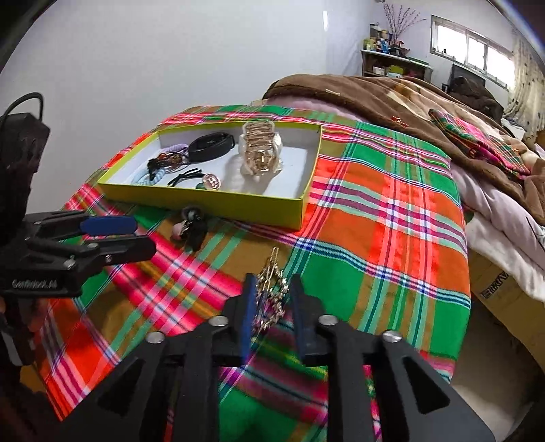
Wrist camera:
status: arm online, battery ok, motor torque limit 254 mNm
Input: Which of the spot at pixel (364,140) and the point located at (178,231) is at the front, depth-wise? Return JSON.
Output: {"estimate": "point located at (178,231)"}
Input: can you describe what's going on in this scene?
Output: a table with a colorful striped cloth holds an open box of small accessories, with a couple of small items lying on the cloth nearby. black gripper parts reach in from the bottom and left edges. a bed with a brown blanket and a window are in the background.
Input: For this image, determine the depth of the yellow-green tray located at (204,201). (Unit: cm) Return JSON.
Output: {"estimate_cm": 17}
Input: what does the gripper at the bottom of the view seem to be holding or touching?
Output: nothing that i can clearly see
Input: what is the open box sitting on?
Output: it's sitting on the striped cloth covering the table.
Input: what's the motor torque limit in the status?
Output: 254 mNm
